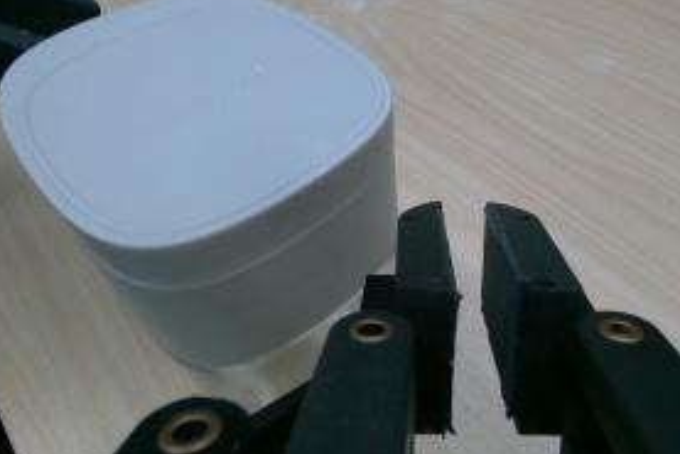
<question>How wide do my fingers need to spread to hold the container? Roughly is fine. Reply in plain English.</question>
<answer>roughly 0.07 metres</answer>
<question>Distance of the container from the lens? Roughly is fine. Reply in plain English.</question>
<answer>I'd estimate 0.12 metres.</answer>
